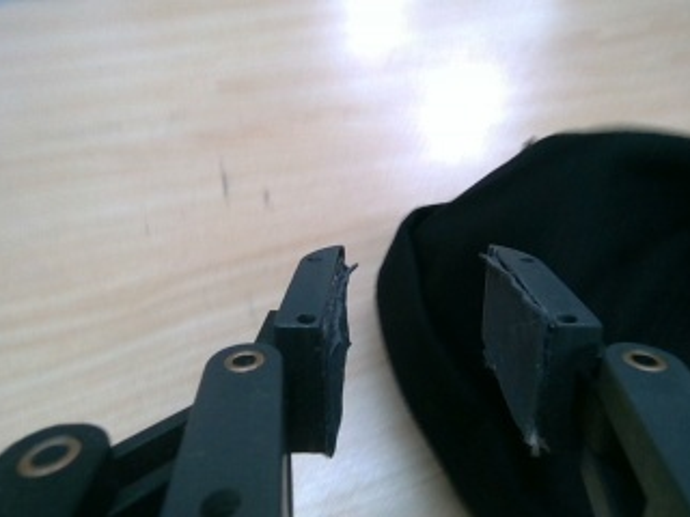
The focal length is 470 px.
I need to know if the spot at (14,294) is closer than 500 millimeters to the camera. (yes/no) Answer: Yes.
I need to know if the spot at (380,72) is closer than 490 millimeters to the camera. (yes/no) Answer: Yes.
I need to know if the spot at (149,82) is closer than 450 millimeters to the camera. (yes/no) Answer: Yes.
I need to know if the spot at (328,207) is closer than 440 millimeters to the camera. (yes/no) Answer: Yes.
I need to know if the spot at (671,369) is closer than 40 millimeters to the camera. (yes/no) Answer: No.
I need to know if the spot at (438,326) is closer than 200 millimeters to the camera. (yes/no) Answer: Yes.
